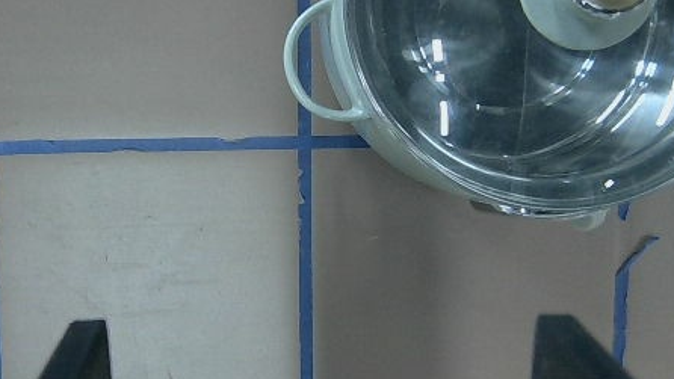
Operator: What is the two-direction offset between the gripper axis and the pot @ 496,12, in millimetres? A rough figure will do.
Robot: right 133; up 73
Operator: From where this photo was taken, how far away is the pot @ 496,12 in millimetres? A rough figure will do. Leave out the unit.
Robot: 472
